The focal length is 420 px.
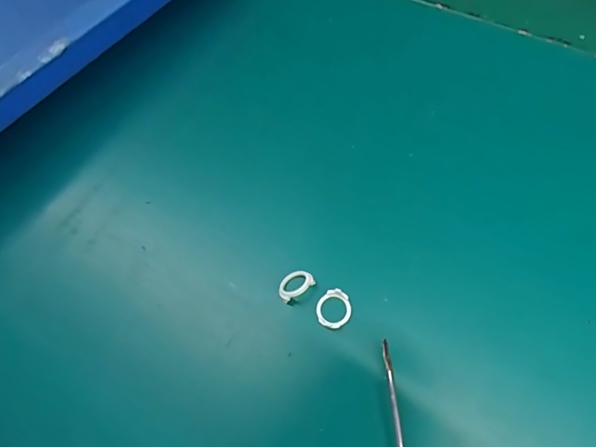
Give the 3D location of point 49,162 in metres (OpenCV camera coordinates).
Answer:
(-0.144, -0.035, 0.245)

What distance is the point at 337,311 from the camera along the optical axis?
7.03 inches

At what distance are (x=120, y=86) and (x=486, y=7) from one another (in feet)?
0.717

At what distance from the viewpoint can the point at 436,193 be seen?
288 millimetres

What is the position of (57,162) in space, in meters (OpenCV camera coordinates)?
(-0.141, -0.036, 0.248)

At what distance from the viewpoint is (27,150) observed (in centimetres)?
24.4

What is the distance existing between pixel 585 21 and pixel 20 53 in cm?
29.6

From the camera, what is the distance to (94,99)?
0.831ft

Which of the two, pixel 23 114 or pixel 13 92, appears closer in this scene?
pixel 13 92

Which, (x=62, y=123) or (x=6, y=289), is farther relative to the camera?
(x=62, y=123)

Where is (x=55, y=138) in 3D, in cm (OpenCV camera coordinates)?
(-14.3, -5.0, 24.8)

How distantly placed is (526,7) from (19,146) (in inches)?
11.76

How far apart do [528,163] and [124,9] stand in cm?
25.3

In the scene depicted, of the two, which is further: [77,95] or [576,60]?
[77,95]

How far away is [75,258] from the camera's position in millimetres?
206

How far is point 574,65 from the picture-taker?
224 mm

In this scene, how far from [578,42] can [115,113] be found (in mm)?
261

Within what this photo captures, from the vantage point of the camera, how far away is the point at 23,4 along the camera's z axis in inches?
8.57

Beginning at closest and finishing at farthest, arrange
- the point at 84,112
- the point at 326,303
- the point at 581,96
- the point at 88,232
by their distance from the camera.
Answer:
the point at 326,303
the point at 88,232
the point at 581,96
the point at 84,112

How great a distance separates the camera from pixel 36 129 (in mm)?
248

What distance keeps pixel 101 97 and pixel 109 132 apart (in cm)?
2.3

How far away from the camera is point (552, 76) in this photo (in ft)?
0.757

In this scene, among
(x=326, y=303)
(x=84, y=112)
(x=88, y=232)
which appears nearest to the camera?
(x=326, y=303)
